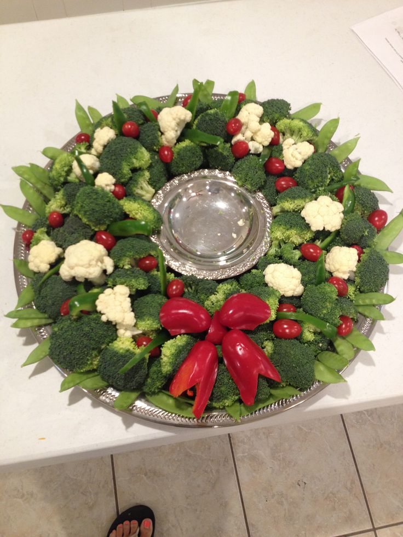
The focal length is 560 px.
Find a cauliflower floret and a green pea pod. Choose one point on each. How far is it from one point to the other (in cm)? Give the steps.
Cauliflower floret: at (86, 263), depth ≈ 66.5 cm
Green pea pod: at (311, 321), depth ≈ 68.9 cm
Gap in the image plane ≈ 28.0 cm
Depth gap = 68.9 − 66.5 = 2.4 cm
Straight-line distance = √(gap in the image plane² + depth gap²) = √(28.0² + 2.4²) = 28.1 cm
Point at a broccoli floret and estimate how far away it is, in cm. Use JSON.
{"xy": [80, 341], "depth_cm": 66.4}
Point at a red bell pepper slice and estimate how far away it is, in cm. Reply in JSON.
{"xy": [246, 364], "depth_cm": 66.0}
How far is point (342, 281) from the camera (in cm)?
71.7
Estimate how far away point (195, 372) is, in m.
0.66
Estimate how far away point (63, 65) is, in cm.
93.5
